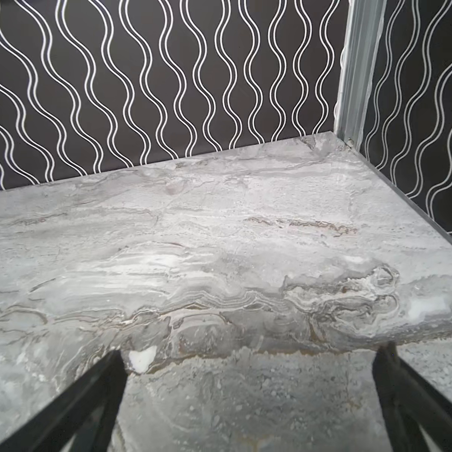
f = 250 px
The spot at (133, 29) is 168 millimeters above the table.
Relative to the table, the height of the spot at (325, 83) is 67 millimeters.
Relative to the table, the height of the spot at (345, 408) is 0 millimeters.
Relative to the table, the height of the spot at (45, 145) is 39 millimeters.
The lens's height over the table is 194 millimeters.
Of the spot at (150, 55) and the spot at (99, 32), the spot at (150, 55) is lower.
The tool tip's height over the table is 95 millimeters.
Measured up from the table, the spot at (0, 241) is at 0 millimeters.
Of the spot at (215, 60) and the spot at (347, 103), the spot at (347, 103) is lower.
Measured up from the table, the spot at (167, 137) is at 21 millimeters.
